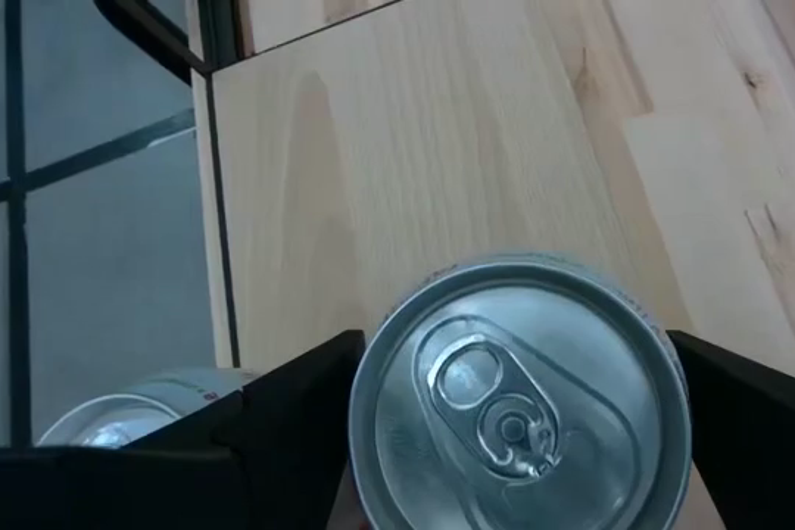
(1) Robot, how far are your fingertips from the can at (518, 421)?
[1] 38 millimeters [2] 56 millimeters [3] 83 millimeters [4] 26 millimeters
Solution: [4]
